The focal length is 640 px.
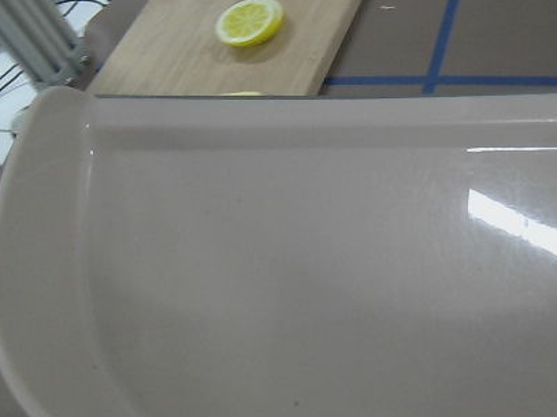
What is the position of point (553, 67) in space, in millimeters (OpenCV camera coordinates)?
(234, -120, 528)

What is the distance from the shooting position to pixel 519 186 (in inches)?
9.89

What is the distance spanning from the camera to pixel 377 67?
60.5 cm

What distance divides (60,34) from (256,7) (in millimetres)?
210

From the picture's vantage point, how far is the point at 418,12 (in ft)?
2.06

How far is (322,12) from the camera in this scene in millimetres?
660

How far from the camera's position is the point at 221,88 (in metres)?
0.65

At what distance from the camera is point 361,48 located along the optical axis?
0.63 metres

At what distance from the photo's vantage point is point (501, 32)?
576mm

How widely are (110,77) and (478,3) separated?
403mm

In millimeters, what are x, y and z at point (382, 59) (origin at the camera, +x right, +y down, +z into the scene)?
(100, -143, 607)

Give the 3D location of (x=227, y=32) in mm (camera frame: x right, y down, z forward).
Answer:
(-52, -185, 680)

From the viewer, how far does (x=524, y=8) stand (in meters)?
0.58

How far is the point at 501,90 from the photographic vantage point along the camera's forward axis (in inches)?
21.13
